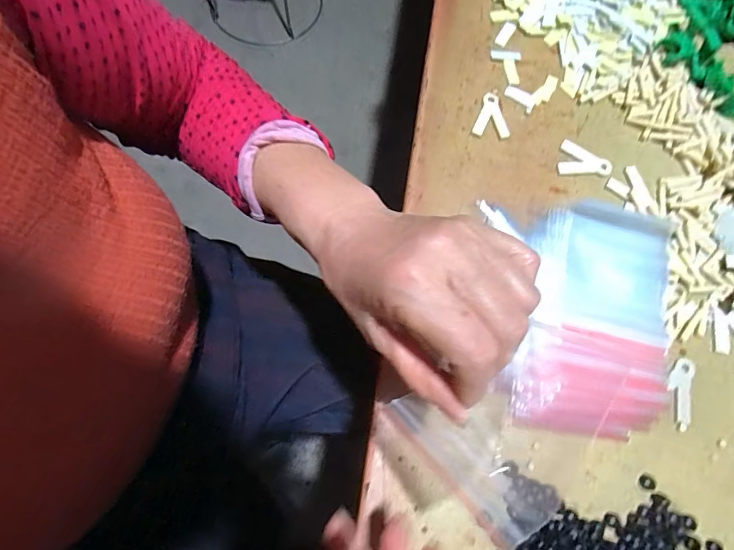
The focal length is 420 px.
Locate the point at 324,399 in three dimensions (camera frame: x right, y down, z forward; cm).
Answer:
(-4.1, 12.0, 40.8)

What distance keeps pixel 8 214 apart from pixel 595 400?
34.8 centimetres

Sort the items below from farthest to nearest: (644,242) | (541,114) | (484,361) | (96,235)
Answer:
(541,114)
(644,242)
(96,235)
(484,361)

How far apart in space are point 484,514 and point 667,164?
1.046 feet

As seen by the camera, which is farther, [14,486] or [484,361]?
[14,486]

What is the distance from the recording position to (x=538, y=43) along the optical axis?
1.303ft

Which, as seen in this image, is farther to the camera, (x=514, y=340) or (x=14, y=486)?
(x=14, y=486)

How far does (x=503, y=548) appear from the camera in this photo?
10.47 inches

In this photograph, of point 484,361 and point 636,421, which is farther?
point 636,421

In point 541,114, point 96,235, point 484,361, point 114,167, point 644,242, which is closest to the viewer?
point 484,361

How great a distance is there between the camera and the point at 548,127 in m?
0.37

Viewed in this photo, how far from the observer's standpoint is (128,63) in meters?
0.25

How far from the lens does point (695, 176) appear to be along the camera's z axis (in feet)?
1.16

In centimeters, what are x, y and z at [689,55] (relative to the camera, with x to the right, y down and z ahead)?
(29.2, -20.0, 38.4)

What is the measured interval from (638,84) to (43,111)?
1.459 feet

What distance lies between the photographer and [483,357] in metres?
0.17

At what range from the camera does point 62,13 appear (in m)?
0.20

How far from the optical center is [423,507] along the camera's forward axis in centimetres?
27.1

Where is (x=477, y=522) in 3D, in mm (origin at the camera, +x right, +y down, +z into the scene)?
(71, 159, 271)

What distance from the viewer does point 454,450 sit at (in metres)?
0.28

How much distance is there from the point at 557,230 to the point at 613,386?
12.2 centimetres

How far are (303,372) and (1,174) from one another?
0.907 feet

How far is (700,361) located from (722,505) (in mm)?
95
